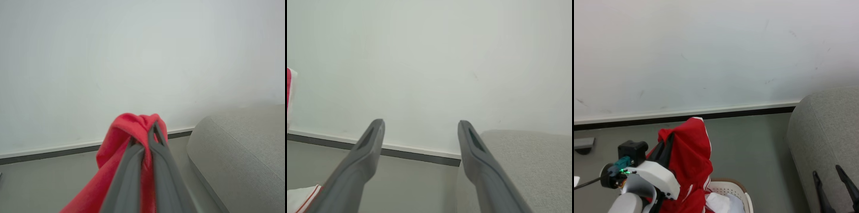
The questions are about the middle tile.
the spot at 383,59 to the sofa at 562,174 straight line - 653 mm.
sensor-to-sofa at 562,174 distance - 337 mm.
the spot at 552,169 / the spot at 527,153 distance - 60 mm.
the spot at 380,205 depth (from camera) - 641 mm.
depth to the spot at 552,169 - 353 mm.
